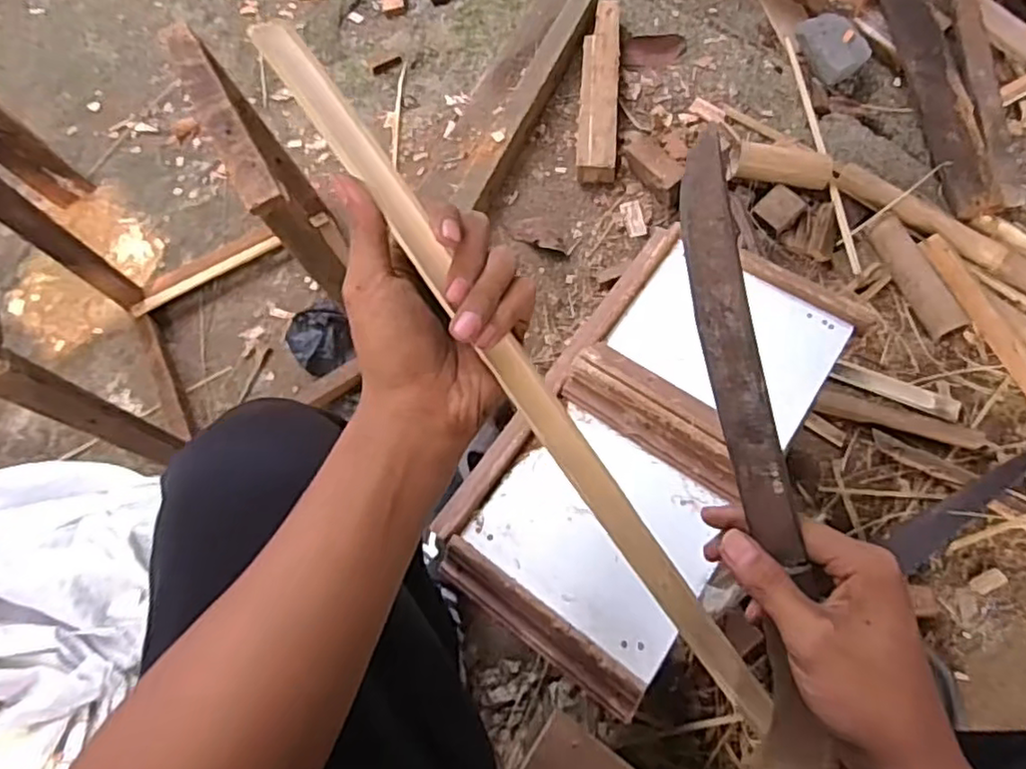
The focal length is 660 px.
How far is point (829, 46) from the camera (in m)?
1.044
